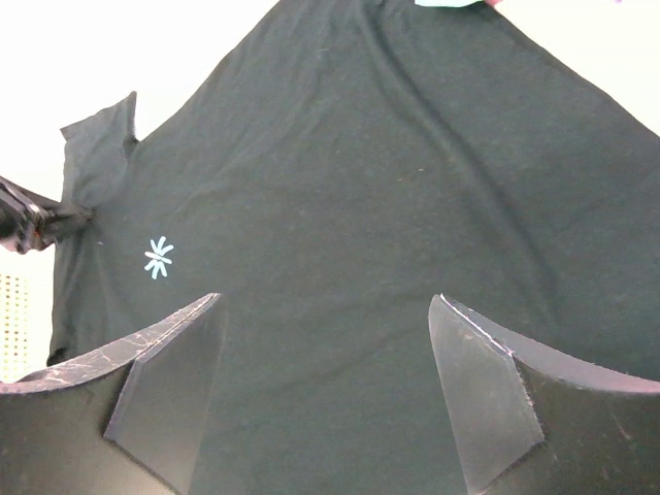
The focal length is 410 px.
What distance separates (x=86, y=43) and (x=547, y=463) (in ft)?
2.32

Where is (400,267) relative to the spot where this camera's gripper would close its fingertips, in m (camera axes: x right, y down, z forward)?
(0.062, -0.001, 0.182)

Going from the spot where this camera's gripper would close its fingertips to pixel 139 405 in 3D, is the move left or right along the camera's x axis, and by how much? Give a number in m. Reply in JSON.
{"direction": "left", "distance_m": 0.036}

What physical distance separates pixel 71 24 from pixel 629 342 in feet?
2.30

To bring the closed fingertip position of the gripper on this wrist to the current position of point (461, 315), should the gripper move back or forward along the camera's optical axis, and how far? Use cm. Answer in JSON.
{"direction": "back", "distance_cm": 3.5}

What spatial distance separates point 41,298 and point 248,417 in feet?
1.40

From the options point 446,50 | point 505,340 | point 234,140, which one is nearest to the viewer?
point 505,340

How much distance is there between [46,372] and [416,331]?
0.27 m

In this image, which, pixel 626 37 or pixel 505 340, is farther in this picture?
pixel 626 37

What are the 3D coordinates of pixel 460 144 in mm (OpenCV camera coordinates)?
(107, -81, 325)

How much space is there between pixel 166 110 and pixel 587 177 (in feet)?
1.63

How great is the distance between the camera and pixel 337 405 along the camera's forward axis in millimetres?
339

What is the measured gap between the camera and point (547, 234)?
28.2cm

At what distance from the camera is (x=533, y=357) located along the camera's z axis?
84 mm

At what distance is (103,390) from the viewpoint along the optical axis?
0.235ft

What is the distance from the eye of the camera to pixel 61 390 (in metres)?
0.06

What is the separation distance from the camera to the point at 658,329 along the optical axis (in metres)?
0.24

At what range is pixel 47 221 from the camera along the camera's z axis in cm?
51.6

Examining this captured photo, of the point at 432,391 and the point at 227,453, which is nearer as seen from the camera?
the point at 432,391

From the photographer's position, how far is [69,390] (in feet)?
0.21

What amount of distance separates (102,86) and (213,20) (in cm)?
24.3

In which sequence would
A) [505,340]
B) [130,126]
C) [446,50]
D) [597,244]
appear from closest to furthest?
[505,340] → [597,244] → [446,50] → [130,126]

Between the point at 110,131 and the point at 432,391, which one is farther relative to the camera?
the point at 110,131

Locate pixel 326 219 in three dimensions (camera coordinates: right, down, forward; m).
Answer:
(-0.001, -0.025, 0.376)

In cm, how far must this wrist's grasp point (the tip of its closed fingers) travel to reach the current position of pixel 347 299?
20.3

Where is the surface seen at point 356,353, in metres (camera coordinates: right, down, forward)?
(0.024, 0.089, 0.337)

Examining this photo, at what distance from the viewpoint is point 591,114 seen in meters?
0.28
